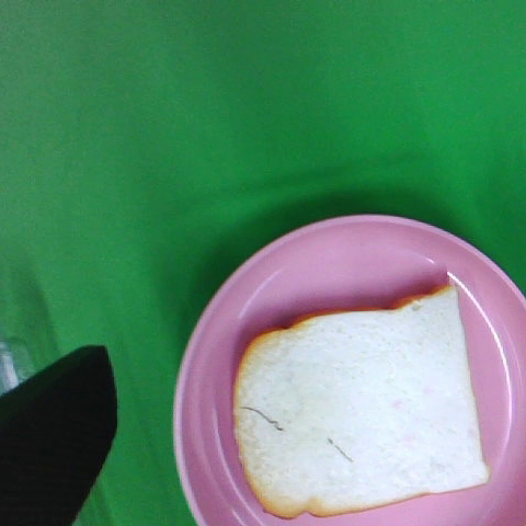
Is the plate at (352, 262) less than 10 inches away from the gripper tips or not?
=> yep
